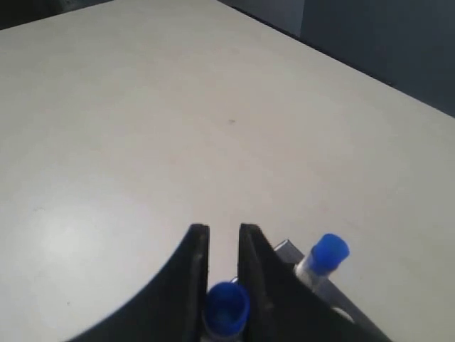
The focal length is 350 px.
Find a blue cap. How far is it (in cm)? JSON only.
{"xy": [330, 251], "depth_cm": 14.0}
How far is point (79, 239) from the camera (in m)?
0.282
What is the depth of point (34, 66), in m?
0.475
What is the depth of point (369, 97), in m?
0.418
